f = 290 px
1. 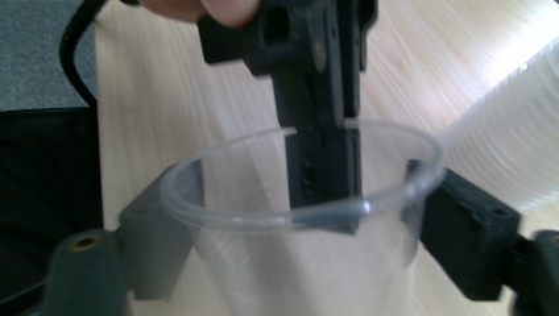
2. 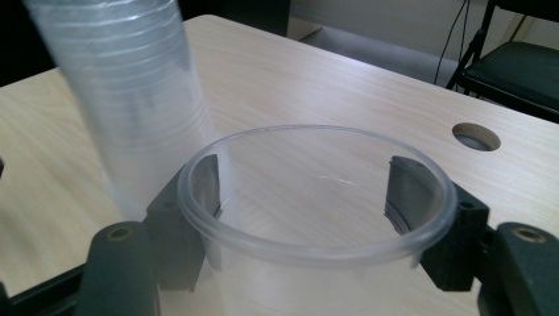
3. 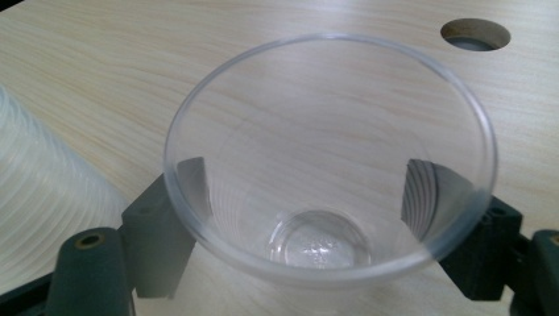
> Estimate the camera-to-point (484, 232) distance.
~6.8 cm.
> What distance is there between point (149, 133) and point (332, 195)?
~13.9 cm.
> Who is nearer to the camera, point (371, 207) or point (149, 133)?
Point (371, 207).
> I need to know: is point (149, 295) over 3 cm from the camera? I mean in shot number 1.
Yes.
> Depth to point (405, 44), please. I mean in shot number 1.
~28.2 cm.
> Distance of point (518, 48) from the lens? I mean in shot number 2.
~101.0 cm.
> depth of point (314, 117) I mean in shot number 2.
~34.8 cm.
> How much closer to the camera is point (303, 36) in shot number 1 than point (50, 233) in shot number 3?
3.5 cm.
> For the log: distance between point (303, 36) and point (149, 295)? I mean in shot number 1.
~7.5 cm.
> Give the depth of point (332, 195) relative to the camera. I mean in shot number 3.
~14.4 cm.
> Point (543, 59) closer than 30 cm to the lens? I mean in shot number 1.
Yes.
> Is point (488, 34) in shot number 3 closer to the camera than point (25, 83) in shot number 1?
Yes.
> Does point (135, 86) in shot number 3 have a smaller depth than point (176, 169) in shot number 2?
No.
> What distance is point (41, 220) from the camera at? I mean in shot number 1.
~26.4 cm.
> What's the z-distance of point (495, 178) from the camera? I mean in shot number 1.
~15.9 cm.
